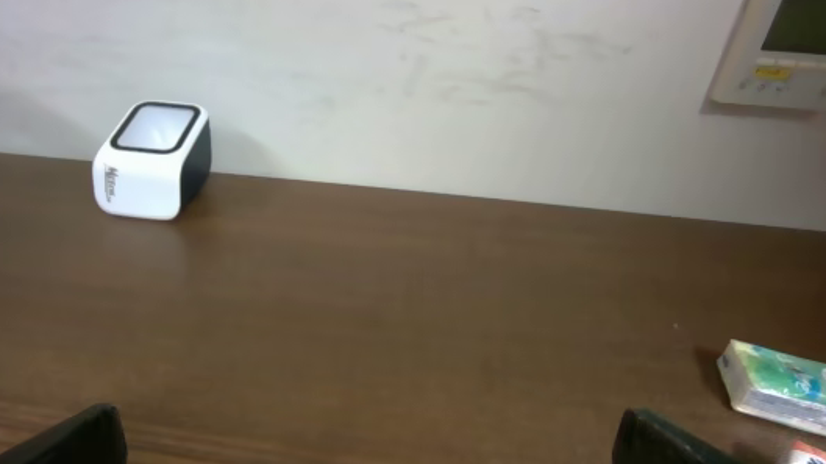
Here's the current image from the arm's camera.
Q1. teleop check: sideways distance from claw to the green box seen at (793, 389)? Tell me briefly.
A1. Should be 0.273 metres to the right.

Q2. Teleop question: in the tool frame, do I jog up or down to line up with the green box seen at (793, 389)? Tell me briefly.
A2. Go down.

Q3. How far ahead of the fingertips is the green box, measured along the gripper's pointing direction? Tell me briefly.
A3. Still 0.186 metres.

